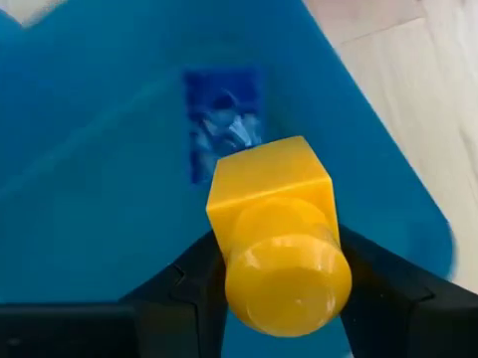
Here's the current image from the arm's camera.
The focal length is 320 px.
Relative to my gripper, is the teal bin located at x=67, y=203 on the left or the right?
left
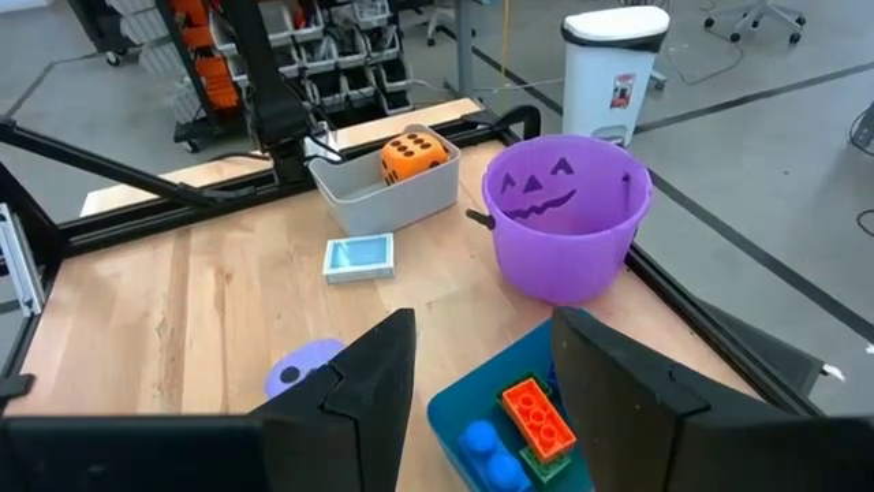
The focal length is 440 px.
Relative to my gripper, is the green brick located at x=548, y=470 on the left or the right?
right
